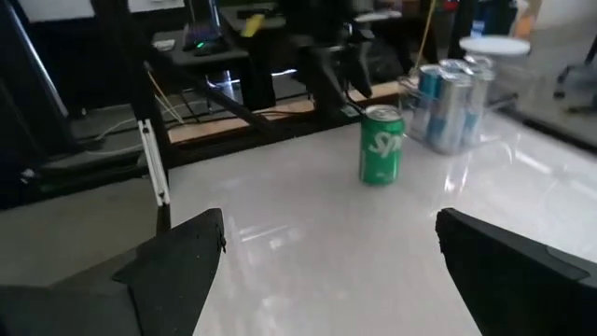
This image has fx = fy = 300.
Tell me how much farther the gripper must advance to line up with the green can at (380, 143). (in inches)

13.5 in.

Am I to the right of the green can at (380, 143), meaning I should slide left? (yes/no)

No.

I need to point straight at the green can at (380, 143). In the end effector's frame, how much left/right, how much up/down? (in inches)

Right by 4.0 in, then down by 2.7 in.

